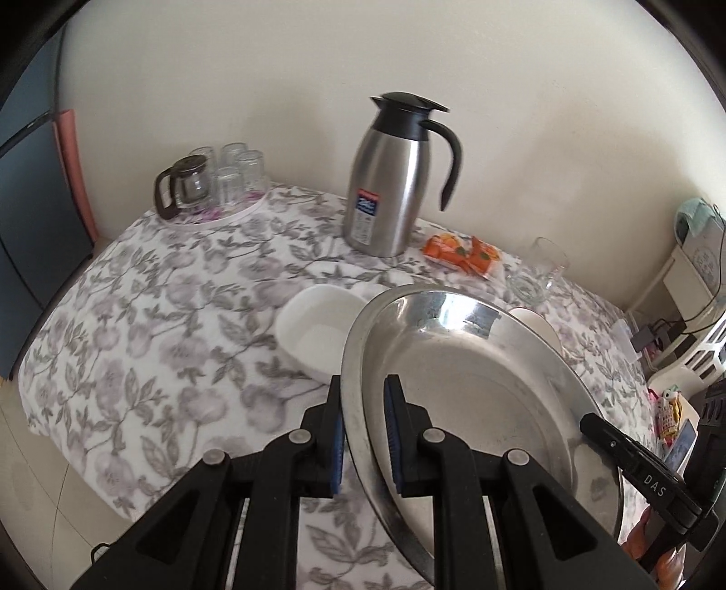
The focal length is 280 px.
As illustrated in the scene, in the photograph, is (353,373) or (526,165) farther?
(526,165)

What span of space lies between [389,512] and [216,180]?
1.843 ft

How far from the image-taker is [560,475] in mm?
149

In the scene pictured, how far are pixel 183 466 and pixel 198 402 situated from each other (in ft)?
0.267

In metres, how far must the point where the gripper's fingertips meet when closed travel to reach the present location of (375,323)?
0.034

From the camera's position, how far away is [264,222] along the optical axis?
498mm

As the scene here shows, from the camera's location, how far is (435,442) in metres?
0.077

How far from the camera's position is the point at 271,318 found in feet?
1.187

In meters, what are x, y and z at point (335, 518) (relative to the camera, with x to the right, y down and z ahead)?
(-0.027, 0.209, 0.226)

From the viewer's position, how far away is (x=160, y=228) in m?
0.450

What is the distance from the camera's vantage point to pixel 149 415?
24.6cm

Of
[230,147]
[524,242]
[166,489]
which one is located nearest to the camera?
[166,489]

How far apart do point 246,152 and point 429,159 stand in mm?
397

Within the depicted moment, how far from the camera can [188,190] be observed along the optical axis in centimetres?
45.4

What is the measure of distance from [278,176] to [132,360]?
52.8cm

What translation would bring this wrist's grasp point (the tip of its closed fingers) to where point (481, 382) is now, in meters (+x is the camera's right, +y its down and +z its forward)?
(0.090, 0.018, 0.060)

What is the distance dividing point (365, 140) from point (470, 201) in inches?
11.91

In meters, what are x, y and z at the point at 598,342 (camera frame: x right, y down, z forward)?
(0.518, 0.066, 0.445)

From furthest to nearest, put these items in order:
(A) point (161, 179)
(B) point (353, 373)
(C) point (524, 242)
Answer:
(C) point (524, 242)
(A) point (161, 179)
(B) point (353, 373)

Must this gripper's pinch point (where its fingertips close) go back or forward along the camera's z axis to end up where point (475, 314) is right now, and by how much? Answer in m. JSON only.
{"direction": "forward", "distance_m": 0.075}

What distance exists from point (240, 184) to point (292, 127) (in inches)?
7.21

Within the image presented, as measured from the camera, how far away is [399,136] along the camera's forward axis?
335 mm

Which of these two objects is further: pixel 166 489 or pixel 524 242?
pixel 524 242

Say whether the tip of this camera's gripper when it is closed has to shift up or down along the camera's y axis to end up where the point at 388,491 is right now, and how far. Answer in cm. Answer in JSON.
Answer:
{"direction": "down", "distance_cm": 2.9}

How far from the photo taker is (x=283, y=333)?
0.295 metres

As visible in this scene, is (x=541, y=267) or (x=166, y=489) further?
(x=541, y=267)

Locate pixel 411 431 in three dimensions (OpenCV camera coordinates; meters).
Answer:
(0.017, 0.040, 0.086)
